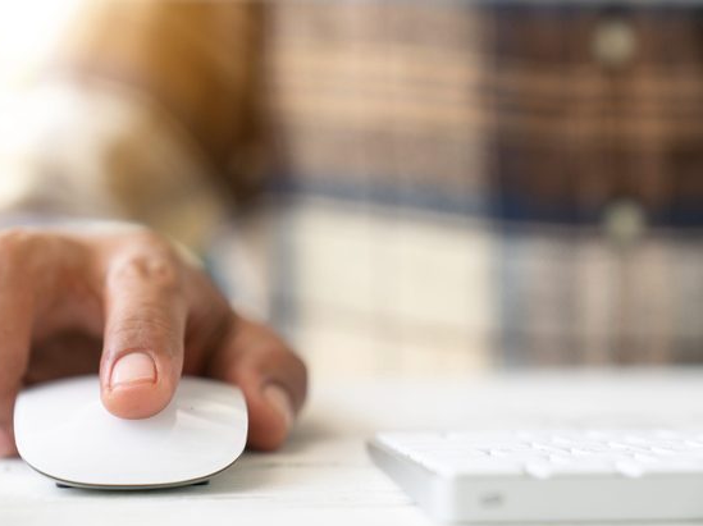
Q: Which is closest to the camera between the white computer mouse and the point at (x=83, y=283)? Format: JSON
A: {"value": "white computer mouse"}
Q: The white computer mouse @ (x=129, y=446) is how far from the point at (x=83, y=283), in inches? Format: JSON
A: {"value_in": 3.2}
Q: Guess how far the point at (x=140, y=263) is from the lens. (Unit: inches) Format: JSON
A: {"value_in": 16.1}
Q: Looking at this photo, is the point at (x=68, y=335) farther from the camera than the point at (x=77, y=439)? Format: JSON
A: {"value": true}
Q: Estimate, in the real 3D scene, the distance from the point at (x=140, y=263) to the point at (x=68, y=335). (Unit: inches) Format: JSON
A: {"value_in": 1.6}
